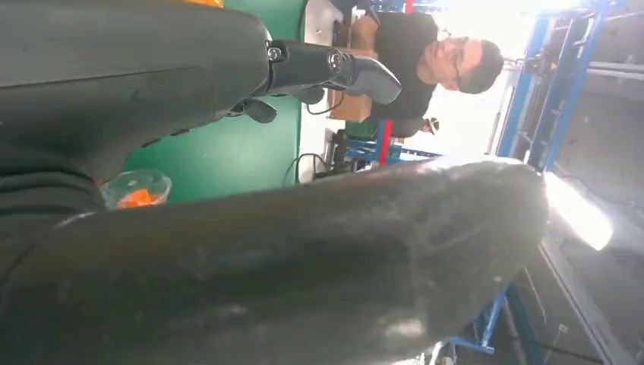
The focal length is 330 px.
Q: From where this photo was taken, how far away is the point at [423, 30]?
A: 43.7 inches
